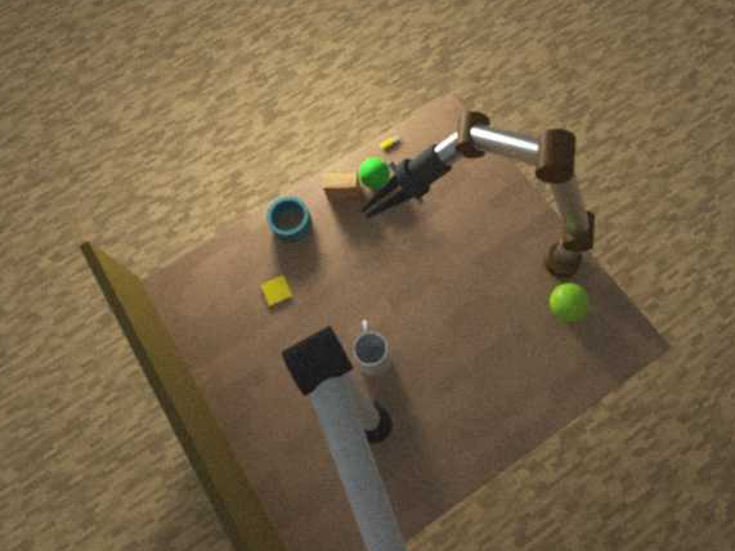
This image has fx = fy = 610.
Prompt: Relative to the camera, is pixel (305,348) farther off than the mug at (372,352)?
a. No
b. Yes
Response: a.

Prompt: How far from the camera would you say the tile at (276,290) is?
a. 1.35 m
b. 1.90 m
c. 2.67 m
d. 3.74 m
Response: a.

Prompt: distance camera pixel (368,336)
a. 1.21 m
b. 0.56 m
Response: a.

